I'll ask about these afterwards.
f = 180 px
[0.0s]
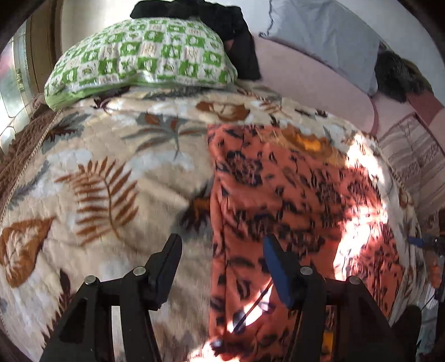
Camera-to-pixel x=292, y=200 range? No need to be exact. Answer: 245 millimeters
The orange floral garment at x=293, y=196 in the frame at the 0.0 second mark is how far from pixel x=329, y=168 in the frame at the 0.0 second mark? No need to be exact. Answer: 142 millimeters
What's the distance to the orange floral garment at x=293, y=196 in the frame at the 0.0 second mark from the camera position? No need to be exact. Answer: 260 millimeters
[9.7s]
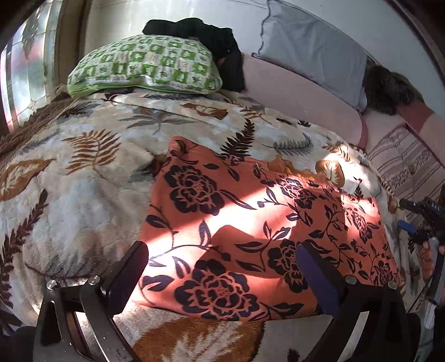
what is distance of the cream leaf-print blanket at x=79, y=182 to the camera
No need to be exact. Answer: 178 millimeters
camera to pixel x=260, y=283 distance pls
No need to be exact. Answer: 150 millimeters
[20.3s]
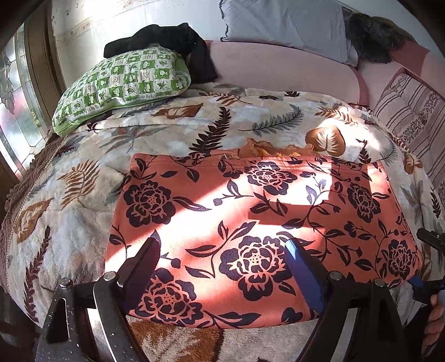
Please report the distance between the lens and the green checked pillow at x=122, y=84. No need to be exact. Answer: 388 millimeters
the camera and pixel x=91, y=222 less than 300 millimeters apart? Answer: yes
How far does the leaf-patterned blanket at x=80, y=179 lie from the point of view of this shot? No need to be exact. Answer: 282 millimeters
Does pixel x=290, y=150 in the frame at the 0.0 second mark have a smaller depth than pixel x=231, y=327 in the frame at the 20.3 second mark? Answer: no
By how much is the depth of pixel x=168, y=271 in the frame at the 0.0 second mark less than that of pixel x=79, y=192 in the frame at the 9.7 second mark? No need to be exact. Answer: 90 millimeters
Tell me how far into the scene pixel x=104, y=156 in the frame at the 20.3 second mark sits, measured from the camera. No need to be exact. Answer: 328 millimeters
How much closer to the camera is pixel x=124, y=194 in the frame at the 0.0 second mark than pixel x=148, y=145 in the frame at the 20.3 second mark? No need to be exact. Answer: 141 millimeters
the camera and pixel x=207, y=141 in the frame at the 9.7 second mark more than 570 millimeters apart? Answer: no
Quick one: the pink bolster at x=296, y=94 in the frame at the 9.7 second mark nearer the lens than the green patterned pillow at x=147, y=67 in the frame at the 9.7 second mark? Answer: no
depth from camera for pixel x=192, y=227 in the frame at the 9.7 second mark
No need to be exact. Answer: 176 millimeters
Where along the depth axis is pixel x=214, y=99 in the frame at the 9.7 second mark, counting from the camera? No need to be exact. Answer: 544 millimeters
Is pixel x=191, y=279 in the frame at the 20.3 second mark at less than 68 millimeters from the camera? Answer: no
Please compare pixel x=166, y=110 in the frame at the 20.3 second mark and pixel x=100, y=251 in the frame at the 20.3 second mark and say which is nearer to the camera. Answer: pixel x=100, y=251 in the frame at the 20.3 second mark
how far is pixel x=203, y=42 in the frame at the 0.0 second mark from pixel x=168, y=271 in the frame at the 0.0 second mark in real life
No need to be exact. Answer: 435 millimeters
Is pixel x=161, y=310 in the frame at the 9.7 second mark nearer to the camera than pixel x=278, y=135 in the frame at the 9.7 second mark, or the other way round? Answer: pixel x=161, y=310 in the frame at the 9.7 second mark
